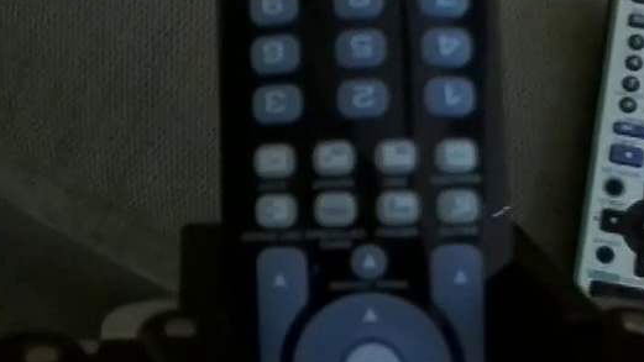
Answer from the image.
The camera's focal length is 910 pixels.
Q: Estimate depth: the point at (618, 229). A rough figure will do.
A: Depth: 38 cm.
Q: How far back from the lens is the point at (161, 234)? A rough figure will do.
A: 40 cm.
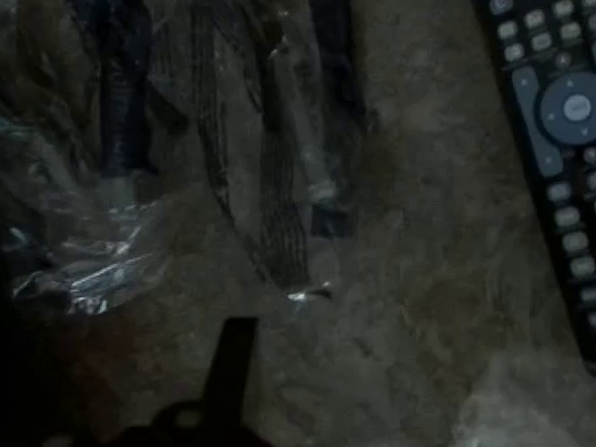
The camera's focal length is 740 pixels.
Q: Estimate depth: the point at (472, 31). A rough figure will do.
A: Depth: 29 cm.
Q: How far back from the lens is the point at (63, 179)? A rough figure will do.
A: 29 cm.
